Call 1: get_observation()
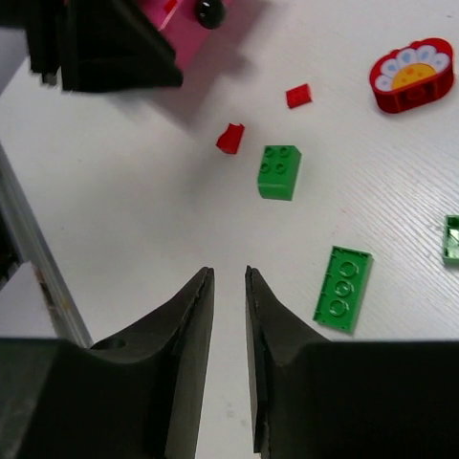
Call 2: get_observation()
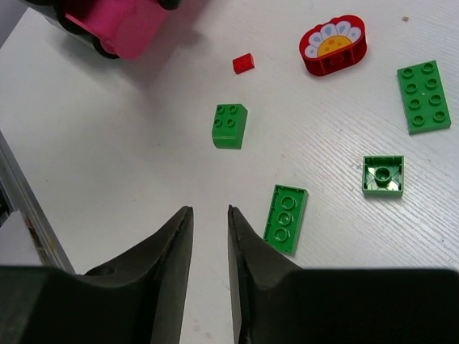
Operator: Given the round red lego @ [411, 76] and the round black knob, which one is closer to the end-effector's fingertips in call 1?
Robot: The round red lego
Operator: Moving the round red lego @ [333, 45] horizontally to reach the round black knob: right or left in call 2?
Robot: Left
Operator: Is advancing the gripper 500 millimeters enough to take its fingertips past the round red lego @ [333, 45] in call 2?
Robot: Yep
